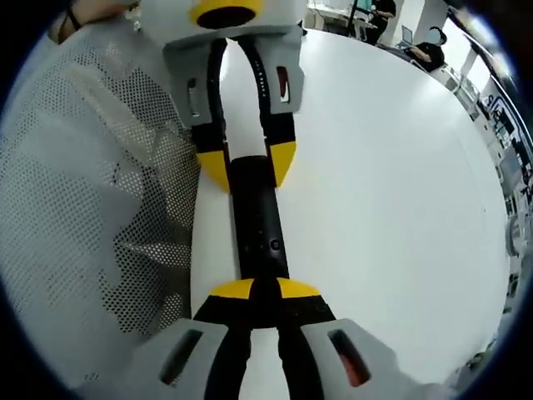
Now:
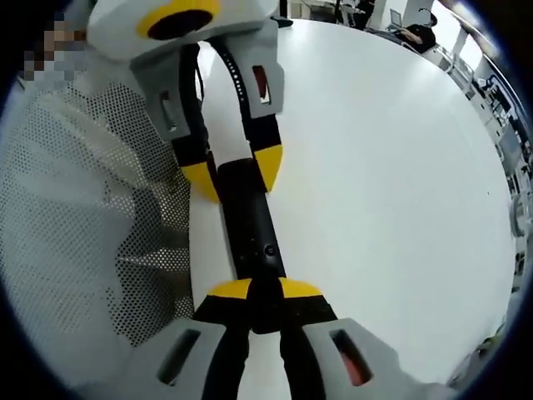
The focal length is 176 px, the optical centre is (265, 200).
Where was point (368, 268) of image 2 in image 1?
[370, 270]
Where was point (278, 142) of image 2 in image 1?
[293, 139]
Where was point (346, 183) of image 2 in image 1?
[353, 187]
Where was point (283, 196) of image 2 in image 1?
[292, 194]
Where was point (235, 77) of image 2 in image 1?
[259, 74]
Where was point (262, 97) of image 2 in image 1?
[282, 96]
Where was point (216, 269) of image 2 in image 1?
[219, 260]
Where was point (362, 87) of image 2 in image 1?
[372, 99]
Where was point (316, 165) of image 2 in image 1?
[325, 167]
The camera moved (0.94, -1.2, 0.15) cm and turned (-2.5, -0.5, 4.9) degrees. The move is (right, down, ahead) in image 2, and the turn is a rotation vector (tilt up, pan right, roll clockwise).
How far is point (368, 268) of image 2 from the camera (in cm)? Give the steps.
Same point in image 1: (370, 270)
Lens distortion: too large to triangulate
Depth by eye ≈ 13.6 cm
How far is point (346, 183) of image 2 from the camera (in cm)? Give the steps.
Same point in image 1: (353, 187)
Lens distortion: too large to triangulate
Depth by eye ≈ 16.3 cm
